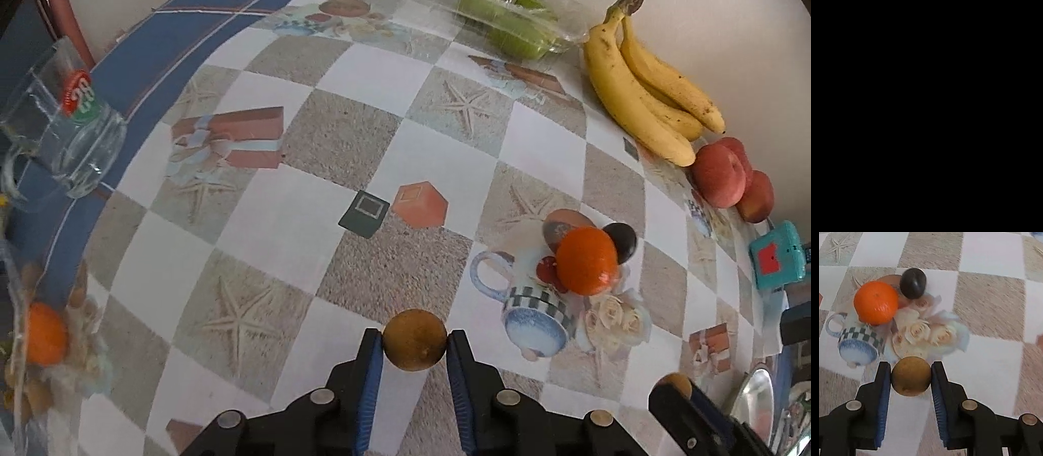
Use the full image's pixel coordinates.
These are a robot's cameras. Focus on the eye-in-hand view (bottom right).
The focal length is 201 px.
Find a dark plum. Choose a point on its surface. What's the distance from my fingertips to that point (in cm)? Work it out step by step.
Where the fingertips would meet: at (910, 371), depth ≈ 12.9 cm
Dark plum: at (913, 283), depth ≈ 17.5 cm
Ahead = object depth − fingertip depth = 17.5 − 12.9 = 4.6 cm
Right of the fingertips ≈ 0.3 cm
Down from the fingertips ≈ -6.6 cm
Straight-line distance = √(ahead² + right² + down²) = √(4.6² + 0.3² + (-6.6)²) = 8.1 cm
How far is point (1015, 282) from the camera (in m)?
0.170
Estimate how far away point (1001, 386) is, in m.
0.140
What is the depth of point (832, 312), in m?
0.215
